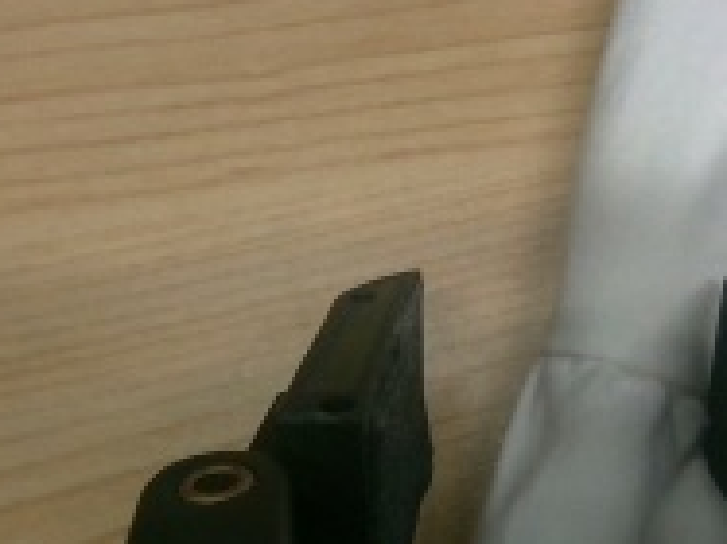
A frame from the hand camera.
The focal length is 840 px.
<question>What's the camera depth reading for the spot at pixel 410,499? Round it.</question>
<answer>That's 4 in.</answer>
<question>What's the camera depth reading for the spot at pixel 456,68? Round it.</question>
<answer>That's 6 in.</answer>
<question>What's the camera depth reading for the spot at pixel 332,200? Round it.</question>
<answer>That's 5 in.</answer>
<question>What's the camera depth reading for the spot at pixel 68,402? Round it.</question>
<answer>That's 5 in.</answer>
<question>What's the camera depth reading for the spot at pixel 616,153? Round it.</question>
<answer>That's 5 in.</answer>
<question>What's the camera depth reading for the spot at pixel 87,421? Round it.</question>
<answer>That's 5 in.</answer>
